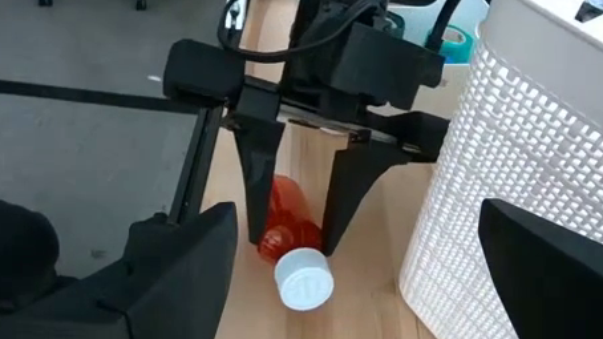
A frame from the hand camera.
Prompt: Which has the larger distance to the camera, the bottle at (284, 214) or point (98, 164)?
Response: point (98, 164)

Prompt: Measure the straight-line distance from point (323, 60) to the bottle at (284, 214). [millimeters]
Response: 109

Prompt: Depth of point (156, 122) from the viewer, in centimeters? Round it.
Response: 150

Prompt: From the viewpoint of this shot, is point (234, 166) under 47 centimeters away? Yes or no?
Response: Yes

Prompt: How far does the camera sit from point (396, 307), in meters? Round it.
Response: 0.28

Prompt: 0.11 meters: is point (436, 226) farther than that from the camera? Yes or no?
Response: Yes

